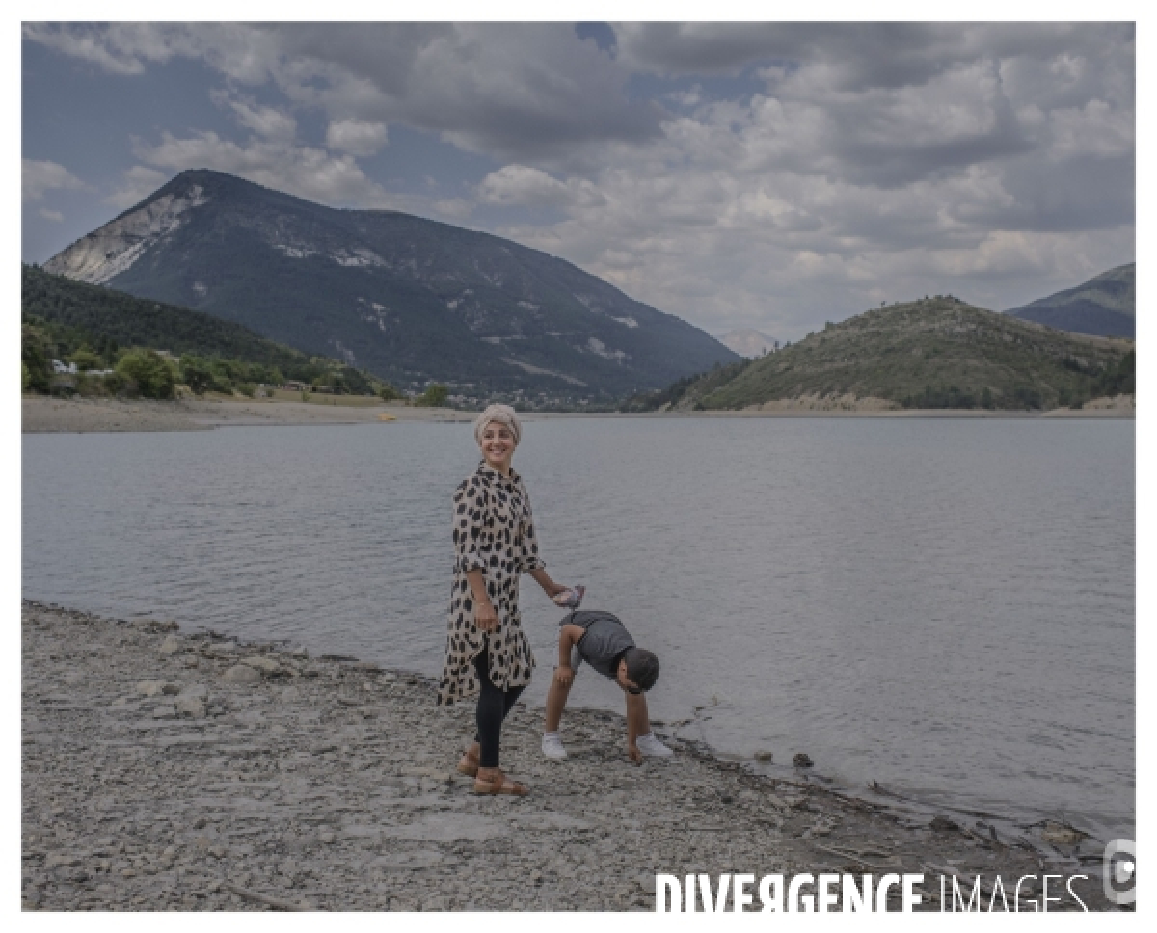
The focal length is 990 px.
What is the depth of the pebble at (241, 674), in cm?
934.4
